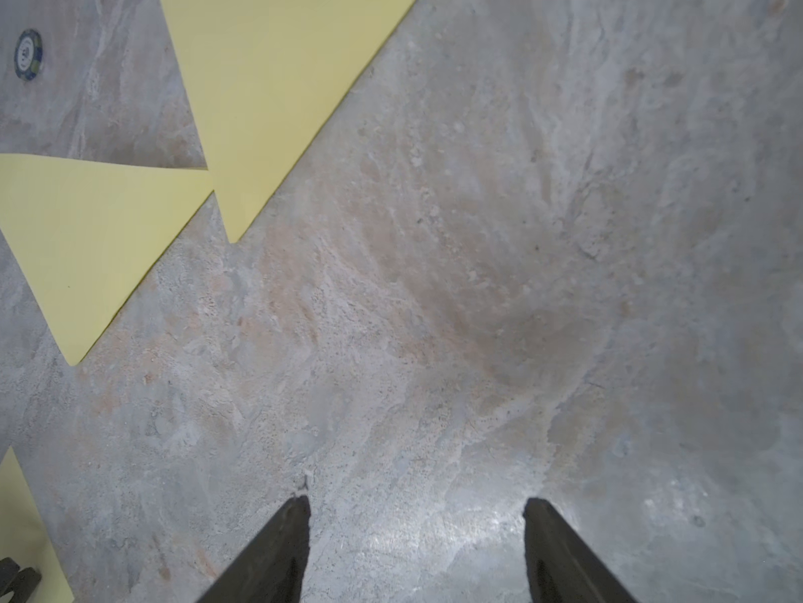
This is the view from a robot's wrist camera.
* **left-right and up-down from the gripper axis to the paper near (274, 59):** left 7.2 cm and up 12.1 cm
